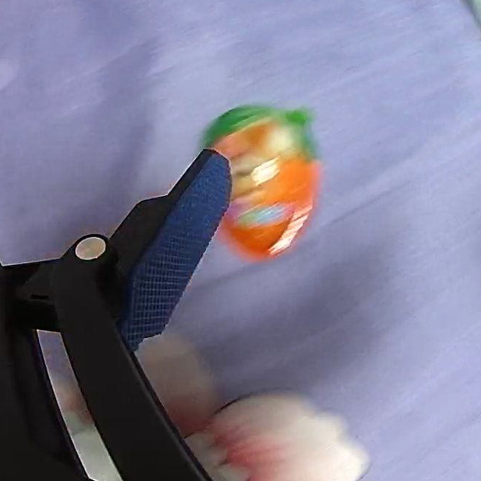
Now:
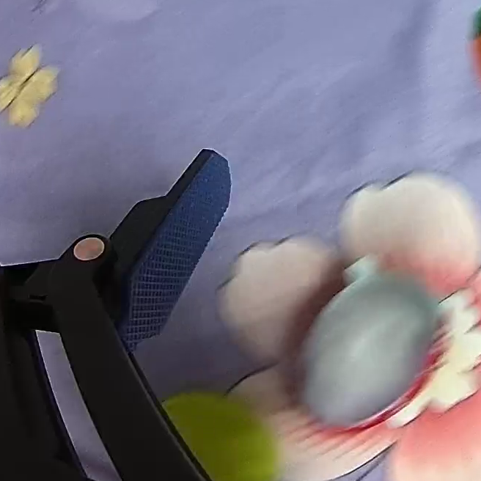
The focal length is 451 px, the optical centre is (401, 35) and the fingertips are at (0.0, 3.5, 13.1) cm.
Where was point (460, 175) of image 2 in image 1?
[179, 323]
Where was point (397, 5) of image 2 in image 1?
[113, 131]
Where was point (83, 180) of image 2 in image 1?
out of view
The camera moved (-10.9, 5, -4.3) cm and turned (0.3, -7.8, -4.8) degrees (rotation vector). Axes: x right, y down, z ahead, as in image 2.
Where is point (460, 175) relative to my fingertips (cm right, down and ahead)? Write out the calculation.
Same point in image 1: (179, 323)
Lens distortion: too large to triangulate
Depth ≈ 19.8 cm
Right of the camera ≈ 2.7 cm
Down from the camera ≈ 6.4 cm
Offset = (right, down, depth) − fingertips = (2.7, 6.4, 19.8) − (0.0, 3.5, 13.1) = (2.7, 2.9, 6.7) cm
Between the fingers? no
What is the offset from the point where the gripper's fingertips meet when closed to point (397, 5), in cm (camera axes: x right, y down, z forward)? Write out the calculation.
Same point in image 1: (113, 131)
Lens distortion: too large to triangulate
Depth ≈ 23.6 cm
Right of the camera = (x − centre x) × depth ÷ focal length = (397 − 401) × 23.6 ÷ 451 = -0.2 cm
Down from the camera = (y − centre y) × depth ÷ focal length = (5 − 35) × 23.6 ÷ 451 = -1.6 cm
Offset = (right, down, depth) − fingertips = (-0.2, -1.6, 23.6) − (0.0, 3.5, 13.1) = (-0.2, -5.1, 10.5) cm
Between the fingers? no
